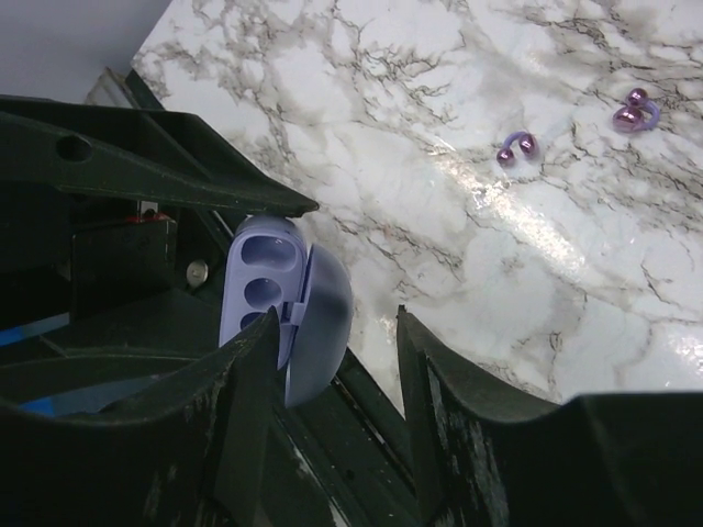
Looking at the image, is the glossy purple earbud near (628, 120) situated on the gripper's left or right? right
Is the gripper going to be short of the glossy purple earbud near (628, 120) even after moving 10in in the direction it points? no
